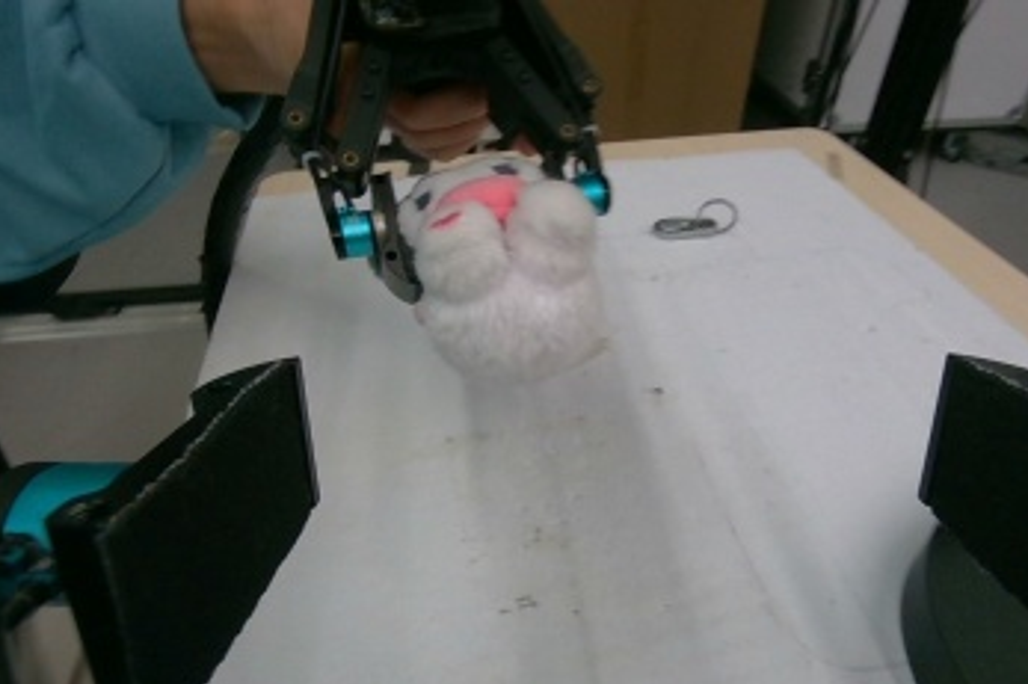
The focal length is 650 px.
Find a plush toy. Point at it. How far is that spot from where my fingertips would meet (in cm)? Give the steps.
Where the fingertips would meet: pixel (599, 391), depth ≈ 11.2 cm
Plush toy: pixel (499, 223), depth ≈ 16.1 cm
Ahead = object depth - fingertip depth = 16.1 - 11.2 = 4.9 cm
Right of the fingertips ≈ -2.1 cm
Down from the fingertips ≈ -3.9 cm
Straight-line distance = sqrt(ahead^2 + right^2 + down^2) = sqrt(4.9^2 + (-2.1)^2 + (-3.9)^2) = 6.6 cm
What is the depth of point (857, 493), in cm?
31.3
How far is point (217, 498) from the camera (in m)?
0.069
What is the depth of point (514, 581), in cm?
27.6
